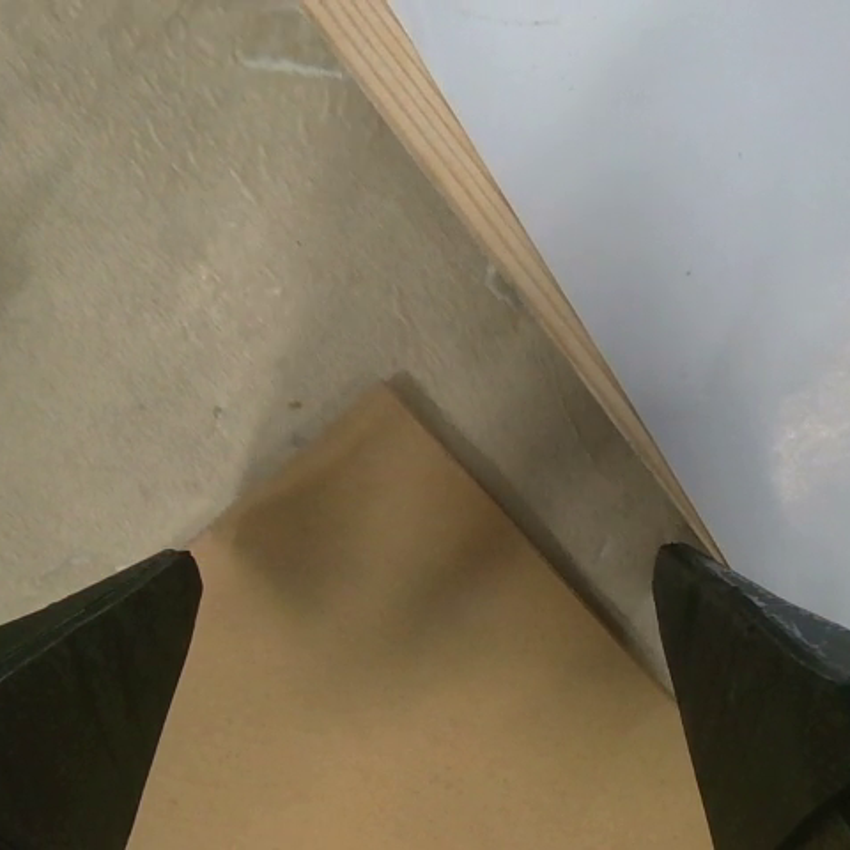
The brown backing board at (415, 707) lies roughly 0.043 m from the fingertips.
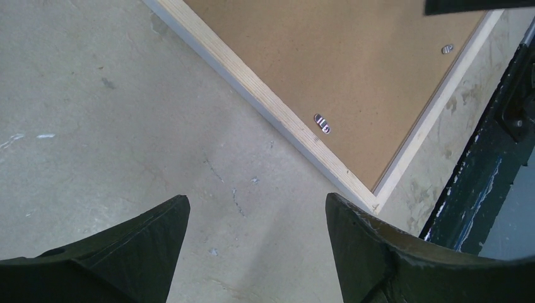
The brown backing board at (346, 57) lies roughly 0.183 m from the fingertips.
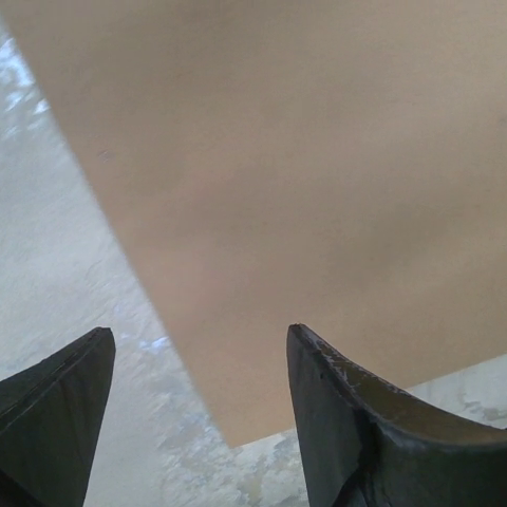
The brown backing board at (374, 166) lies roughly 0.137 m from the fingertips.
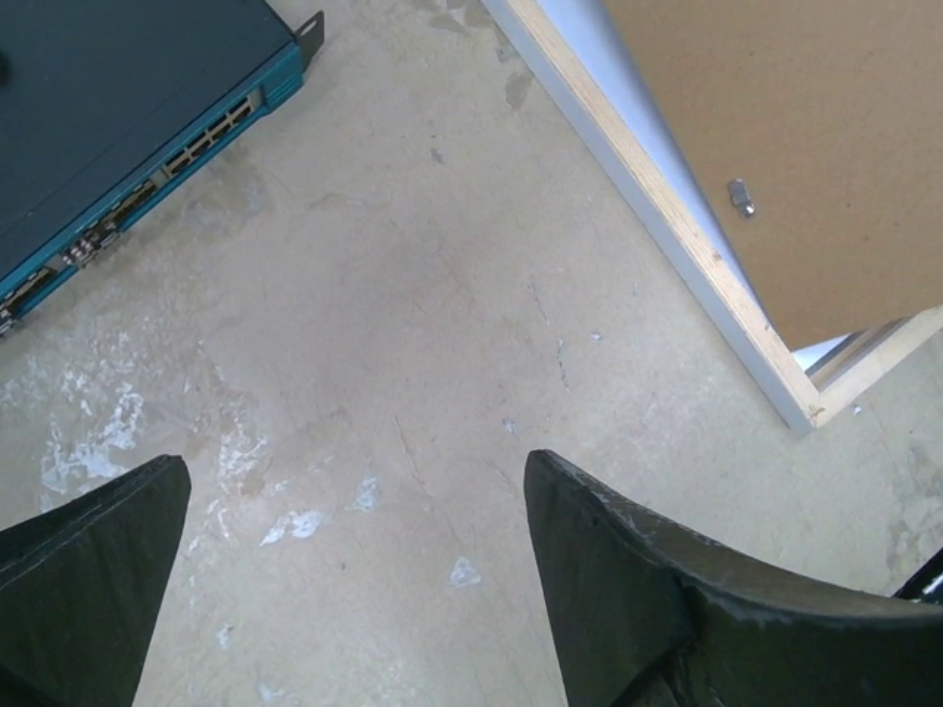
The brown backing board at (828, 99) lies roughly 0.315 m from the fingertips.
